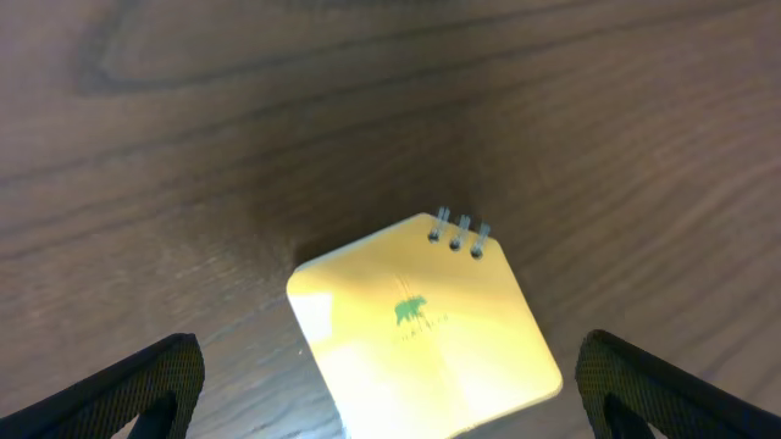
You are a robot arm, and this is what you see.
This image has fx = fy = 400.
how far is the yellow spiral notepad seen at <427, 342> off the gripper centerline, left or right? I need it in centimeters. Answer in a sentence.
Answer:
Lining my fingers up with the yellow spiral notepad seen at <427, 342> takes a sideways move of 1.5 centimeters right.
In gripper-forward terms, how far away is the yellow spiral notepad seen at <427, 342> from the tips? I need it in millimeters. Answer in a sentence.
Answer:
In the gripper's forward direction, the gap from the tips to the yellow spiral notepad seen at <427, 342> measures 41 millimeters.
